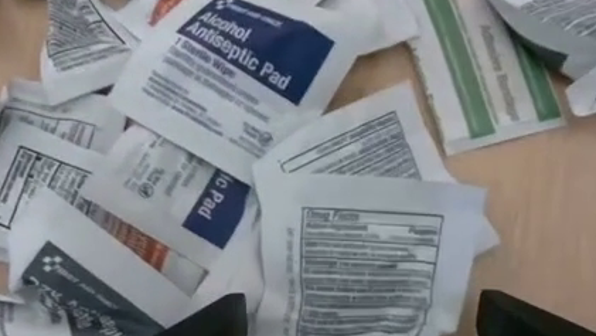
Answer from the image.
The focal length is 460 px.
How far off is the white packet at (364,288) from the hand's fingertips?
6 mm

